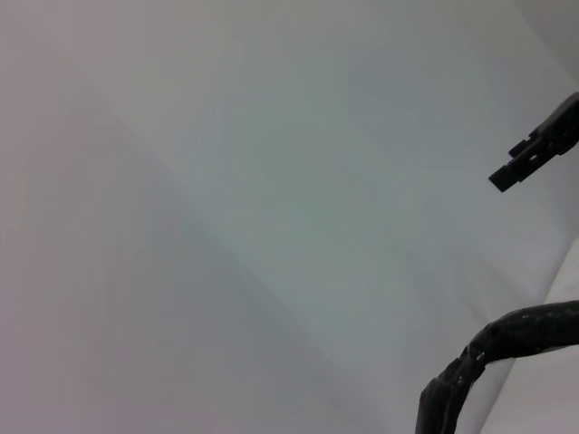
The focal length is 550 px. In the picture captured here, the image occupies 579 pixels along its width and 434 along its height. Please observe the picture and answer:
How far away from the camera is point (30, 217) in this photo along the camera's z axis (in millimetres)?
357

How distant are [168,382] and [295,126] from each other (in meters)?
0.234

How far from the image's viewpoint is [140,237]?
1.261ft

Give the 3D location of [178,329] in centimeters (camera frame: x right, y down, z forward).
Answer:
(-7.6, 7.6, 37.5)

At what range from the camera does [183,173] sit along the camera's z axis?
0.414 m

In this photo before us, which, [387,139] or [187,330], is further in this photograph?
[387,139]

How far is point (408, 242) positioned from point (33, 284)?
302 mm

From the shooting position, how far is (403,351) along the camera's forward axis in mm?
450

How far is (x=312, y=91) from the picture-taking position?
0.494 meters

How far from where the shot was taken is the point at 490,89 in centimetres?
60.8

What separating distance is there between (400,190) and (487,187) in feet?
0.358

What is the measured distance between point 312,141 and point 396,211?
99mm

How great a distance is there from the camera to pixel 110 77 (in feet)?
1.344

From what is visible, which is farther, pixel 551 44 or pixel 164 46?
pixel 551 44

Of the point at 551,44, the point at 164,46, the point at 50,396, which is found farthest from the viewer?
the point at 551,44

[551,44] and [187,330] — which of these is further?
[551,44]

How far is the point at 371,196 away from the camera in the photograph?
488mm

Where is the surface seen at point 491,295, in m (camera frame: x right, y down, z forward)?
(0.186, 0.073, 0.513)

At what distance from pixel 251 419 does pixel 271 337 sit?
5.7cm

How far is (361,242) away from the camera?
46.7cm

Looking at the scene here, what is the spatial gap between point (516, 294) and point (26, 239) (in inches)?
16.68

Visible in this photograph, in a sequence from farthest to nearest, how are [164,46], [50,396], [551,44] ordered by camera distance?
[551,44], [164,46], [50,396]

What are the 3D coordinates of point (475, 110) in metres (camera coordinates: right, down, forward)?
(0.194, -0.111, 0.585)
